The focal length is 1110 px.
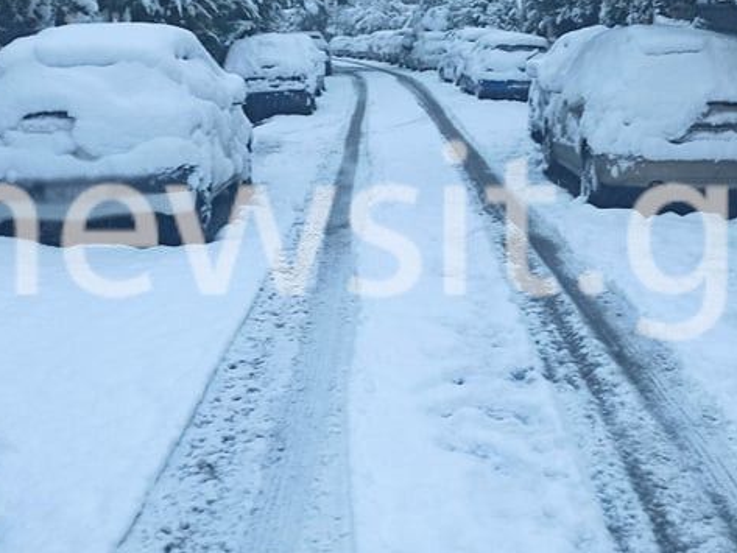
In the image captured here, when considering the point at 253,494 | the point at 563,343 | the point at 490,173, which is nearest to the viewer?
the point at 253,494

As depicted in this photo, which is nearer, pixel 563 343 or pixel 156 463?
pixel 156 463

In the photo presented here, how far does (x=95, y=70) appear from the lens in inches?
351

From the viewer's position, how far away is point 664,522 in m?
4.27

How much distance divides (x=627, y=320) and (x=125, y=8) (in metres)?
12.2

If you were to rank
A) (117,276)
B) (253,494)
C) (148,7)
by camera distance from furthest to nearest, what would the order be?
(148,7), (117,276), (253,494)

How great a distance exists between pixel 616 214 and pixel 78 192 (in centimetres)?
476

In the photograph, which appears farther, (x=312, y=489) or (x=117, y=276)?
(x=117, y=276)

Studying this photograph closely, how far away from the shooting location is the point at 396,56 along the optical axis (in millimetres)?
46191

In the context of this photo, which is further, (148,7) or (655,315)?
(148,7)

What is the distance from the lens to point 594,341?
21.3 feet

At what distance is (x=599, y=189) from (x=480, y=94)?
14.1 meters

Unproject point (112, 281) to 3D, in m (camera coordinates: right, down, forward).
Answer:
(-1.81, 0.03, 8.03)

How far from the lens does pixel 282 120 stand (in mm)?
20612

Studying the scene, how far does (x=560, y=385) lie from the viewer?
18.9ft

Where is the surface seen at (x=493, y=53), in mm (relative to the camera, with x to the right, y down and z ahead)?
(2685, -4801, 23596)

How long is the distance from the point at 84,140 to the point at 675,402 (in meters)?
4.97

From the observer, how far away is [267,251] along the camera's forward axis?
909cm

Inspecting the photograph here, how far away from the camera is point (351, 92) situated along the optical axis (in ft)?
90.9

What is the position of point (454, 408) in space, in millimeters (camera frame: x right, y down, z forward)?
(419, 640, 5441)

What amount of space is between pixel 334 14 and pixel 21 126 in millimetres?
55335

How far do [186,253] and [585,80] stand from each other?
4.57m

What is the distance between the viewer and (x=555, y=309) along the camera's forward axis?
23.6 feet
